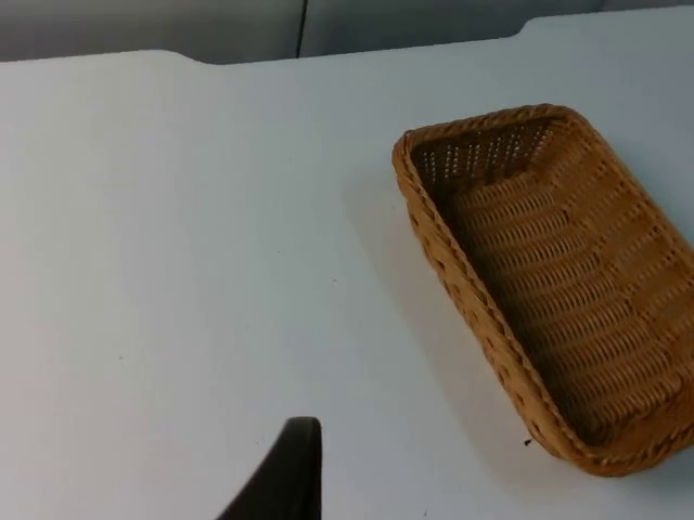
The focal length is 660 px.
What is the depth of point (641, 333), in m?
0.537
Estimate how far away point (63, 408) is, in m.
0.432
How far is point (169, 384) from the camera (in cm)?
45.4
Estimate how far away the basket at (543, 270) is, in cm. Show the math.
Actual span ≈ 18.6 cm
Opposite edges: (472, 333), (667, 218)
Span in the image = √((667 − 472)² + (333 − 218)²) = 226 px
Distance = focal length × actual span ÷ span in the image = 660 × 18.6 ÷ 226 = 54.3 cm
